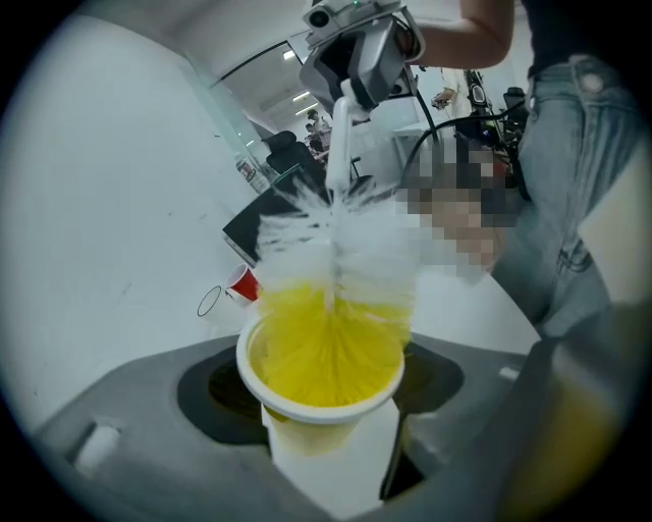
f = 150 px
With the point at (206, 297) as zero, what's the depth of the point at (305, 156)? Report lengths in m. Estimated 0.871 meters.
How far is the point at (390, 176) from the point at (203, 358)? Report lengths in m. Around 2.607 meters.
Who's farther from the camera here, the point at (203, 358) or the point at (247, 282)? That's the point at (247, 282).
